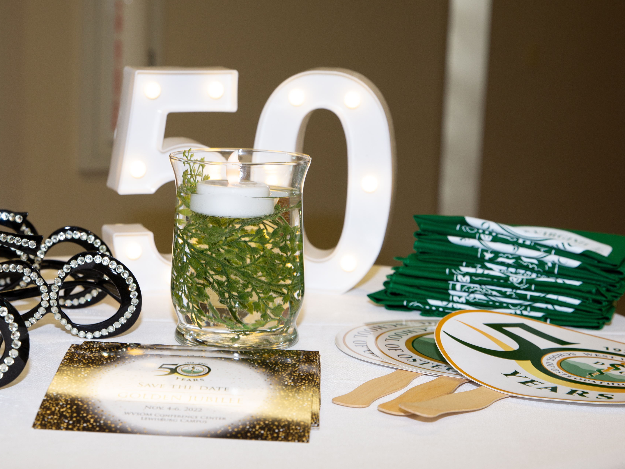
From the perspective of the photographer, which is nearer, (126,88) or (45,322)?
(45,322)

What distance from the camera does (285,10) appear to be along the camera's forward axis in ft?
10.3

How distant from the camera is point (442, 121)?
388 cm

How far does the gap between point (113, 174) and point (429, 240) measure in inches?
17.9

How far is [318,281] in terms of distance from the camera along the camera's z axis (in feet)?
4.13

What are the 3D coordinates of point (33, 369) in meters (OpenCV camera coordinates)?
(-0.28, 0.14, 0.85)

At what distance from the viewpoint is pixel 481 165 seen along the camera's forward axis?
416 centimetres

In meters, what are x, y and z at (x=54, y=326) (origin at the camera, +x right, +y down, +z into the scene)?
(-0.31, 0.11, 1.00)

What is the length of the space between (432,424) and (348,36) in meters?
2.77

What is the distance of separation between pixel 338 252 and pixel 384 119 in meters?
0.20

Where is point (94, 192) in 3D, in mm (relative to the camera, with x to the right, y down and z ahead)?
(-699, -134, 2718)

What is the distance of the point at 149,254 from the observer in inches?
47.1

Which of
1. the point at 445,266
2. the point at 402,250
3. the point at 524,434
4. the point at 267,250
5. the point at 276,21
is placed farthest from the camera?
the point at 402,250

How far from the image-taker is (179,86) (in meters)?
1.22

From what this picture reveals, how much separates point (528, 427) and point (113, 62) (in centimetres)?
219

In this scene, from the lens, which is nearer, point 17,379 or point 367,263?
point 17,379

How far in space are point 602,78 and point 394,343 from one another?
4.42 metres

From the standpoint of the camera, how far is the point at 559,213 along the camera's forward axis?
4863mm

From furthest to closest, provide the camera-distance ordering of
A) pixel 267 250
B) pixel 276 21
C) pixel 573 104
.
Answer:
pixel 573 104 → pixel 276 21 → pixel 267 250

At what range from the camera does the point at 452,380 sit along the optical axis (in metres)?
0.88

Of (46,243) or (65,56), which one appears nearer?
(46,243)

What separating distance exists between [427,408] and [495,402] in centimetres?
9

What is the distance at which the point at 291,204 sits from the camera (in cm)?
94
